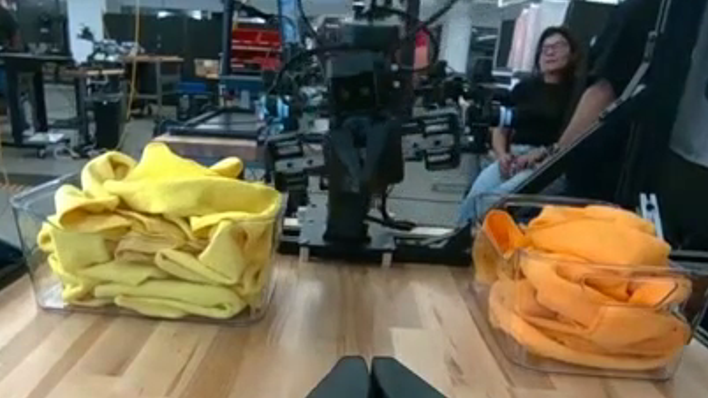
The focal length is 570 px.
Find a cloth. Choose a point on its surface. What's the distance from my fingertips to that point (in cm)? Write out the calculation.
Where the fingertips would meet: at (373, 386), depth ≈ 11.0 cm
Cloth: at (589, 296), depth ≈ 48.0 cm
Ahead = object depth - fingertip depth = 48.0 - 11.0 = 37.0 cm
Right of the fingertips ≈ 21.7 cm
Down from the fingertips ≈ -1.1 cm
Total distance = sqrt(ahead^2 + right^2 + down^2) = sqrt(37.0^2 + 21.7^2 + (-1.1)^2) = 42.9 cm
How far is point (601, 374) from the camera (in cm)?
49.9
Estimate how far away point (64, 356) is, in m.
0.478
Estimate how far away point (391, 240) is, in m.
0.762
